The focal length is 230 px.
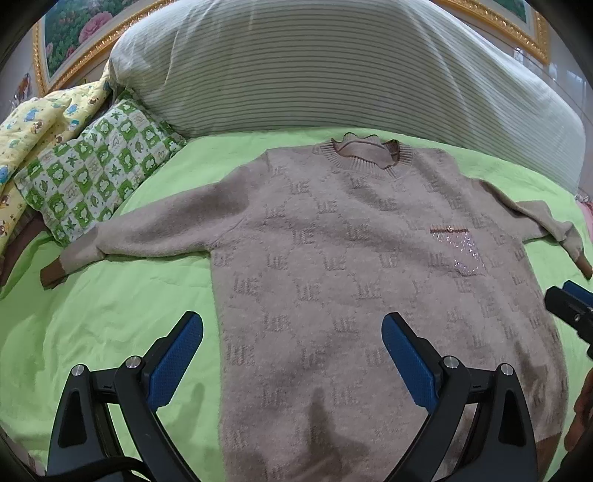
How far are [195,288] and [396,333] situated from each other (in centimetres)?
21.7

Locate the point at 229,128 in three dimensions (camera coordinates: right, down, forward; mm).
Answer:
(-136, -251, 429)

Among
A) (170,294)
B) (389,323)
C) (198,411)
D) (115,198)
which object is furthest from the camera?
(115,198)

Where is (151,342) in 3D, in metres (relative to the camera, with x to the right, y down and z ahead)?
(-0.150, 0.102, 0.191)

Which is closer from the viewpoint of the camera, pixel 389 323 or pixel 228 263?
pixel 389 323

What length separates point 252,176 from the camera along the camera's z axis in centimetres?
30.7

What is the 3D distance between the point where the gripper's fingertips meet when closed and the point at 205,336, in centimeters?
12.7

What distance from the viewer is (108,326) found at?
0.637 ft

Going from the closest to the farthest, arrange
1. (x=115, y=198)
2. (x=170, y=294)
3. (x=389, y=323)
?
(x=389, y=323)
(x=170, y=294)
(x=115, y=198)

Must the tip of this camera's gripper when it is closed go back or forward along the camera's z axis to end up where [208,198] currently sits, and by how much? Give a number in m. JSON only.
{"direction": "forward", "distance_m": 0.155}

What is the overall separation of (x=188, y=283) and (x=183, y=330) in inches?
6.78

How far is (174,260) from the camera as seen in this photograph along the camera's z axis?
0.870ft

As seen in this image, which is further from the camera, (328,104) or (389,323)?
(328,104)

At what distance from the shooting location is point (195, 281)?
9.68 inches

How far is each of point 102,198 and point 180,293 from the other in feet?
0.874

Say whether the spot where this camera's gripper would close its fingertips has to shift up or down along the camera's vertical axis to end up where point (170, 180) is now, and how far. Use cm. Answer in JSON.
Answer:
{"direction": "up", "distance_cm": 15.1}

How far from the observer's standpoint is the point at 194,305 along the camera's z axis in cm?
22.6

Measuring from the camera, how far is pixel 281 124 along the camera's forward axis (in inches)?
16.89

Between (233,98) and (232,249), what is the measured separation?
338 mm

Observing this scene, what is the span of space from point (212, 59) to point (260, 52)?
10.1 centimetres

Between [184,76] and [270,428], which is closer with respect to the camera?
[270,428]

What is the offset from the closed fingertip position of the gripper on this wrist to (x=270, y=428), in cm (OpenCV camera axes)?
(-1.8, 10.8, 0.6)

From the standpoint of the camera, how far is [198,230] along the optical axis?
29.1cm

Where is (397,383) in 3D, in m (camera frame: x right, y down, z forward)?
(0.083, 0.110, 0.145)

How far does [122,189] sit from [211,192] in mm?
223

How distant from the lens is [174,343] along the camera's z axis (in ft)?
0.258

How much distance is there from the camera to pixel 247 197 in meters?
0.296
